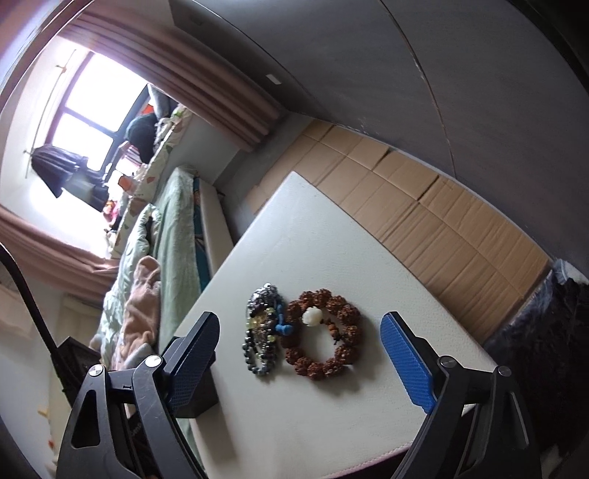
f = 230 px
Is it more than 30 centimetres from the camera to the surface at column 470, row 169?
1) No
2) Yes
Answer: 2)
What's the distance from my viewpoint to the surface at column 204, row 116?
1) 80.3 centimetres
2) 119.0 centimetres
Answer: 2)
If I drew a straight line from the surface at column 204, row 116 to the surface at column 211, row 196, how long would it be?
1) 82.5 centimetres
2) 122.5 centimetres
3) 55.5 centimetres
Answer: 3)
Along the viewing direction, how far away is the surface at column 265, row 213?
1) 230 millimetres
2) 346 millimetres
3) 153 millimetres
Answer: 2)
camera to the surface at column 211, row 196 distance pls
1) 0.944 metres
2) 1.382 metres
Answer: 2)
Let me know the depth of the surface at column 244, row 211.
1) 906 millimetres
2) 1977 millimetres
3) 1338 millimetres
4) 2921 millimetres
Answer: 3)
